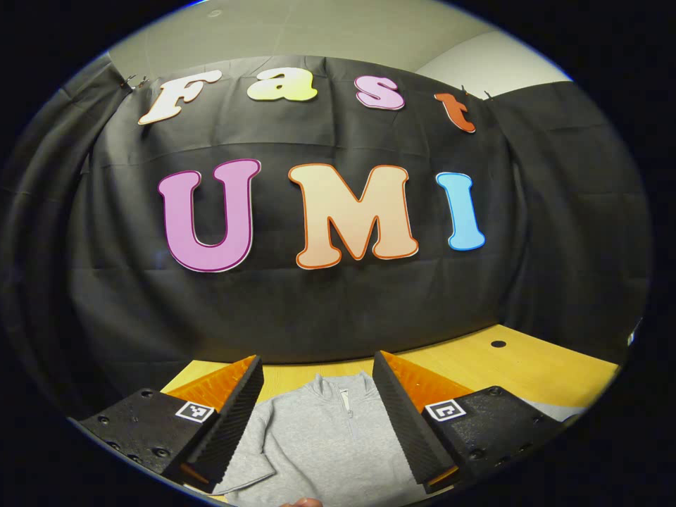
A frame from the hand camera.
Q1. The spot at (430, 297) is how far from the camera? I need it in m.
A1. About 0.59 metres.

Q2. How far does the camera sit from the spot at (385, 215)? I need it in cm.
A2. About 58 centimetres.

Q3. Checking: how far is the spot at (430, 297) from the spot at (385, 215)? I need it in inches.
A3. About 11 inches.

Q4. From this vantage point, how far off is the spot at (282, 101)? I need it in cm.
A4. About 53 centimetres.

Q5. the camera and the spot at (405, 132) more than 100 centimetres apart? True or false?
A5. False.

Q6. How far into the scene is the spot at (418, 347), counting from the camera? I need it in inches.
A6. About 24 inches.

